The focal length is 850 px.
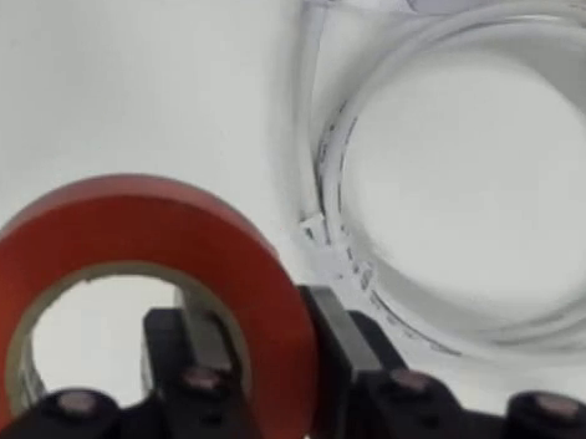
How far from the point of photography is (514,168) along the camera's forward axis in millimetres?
310

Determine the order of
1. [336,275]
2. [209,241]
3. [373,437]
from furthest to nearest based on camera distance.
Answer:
[336,275] > [209,241] > [373,437]

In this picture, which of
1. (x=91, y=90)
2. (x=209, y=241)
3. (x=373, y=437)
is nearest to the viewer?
(x=373, y=437)

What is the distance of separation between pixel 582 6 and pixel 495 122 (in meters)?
0.042

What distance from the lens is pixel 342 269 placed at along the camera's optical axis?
29.8 cm

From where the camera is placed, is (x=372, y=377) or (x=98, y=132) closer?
(x=372, y=377)

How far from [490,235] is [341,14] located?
3.59 inches

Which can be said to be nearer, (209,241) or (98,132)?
(209,241)

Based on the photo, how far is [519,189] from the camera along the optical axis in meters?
0.312

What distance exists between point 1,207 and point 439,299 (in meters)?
0.153

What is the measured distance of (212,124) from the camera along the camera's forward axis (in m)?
0.282

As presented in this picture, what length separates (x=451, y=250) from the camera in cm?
31.0

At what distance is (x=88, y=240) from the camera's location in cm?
14.7

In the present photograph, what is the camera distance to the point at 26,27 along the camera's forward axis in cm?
26.2

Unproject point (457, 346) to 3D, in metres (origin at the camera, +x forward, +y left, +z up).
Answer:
(0.315, -0.054, -0.044)

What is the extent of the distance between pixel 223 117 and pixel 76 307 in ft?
0.265

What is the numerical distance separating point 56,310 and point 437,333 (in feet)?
0.431

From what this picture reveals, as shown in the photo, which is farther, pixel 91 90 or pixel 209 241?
pixel 91 90

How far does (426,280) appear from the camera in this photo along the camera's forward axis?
0.310m

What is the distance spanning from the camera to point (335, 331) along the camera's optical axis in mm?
154

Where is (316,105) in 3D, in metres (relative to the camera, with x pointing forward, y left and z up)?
(0.290, -0.007, 0.038)

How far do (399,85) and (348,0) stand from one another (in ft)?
0.106

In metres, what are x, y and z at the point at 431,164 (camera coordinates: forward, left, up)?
(0.303, -0.044, 0.018)
